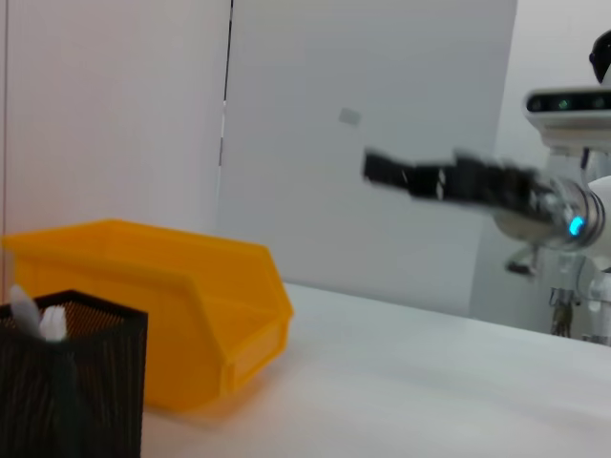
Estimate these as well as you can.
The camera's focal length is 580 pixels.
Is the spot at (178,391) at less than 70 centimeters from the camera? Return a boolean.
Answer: true
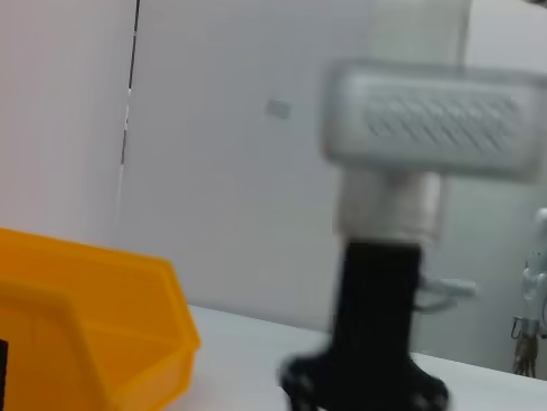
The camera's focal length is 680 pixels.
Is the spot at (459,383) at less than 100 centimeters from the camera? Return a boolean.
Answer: true
